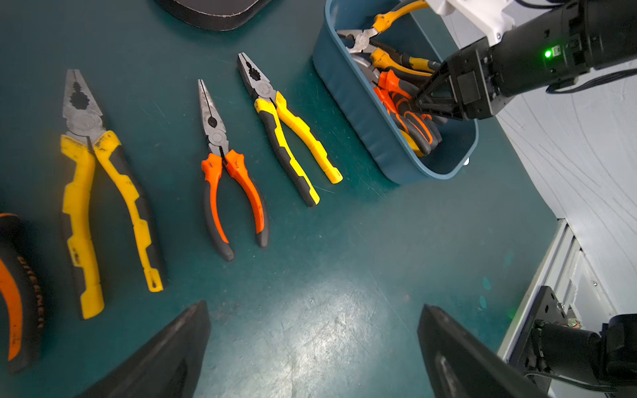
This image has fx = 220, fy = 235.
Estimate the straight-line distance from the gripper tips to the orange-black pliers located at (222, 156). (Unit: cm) 16.9 centimeters
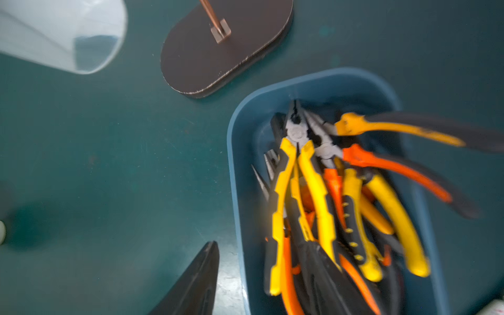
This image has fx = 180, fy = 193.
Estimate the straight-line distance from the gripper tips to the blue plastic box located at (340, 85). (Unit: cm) 17.0 centimeters
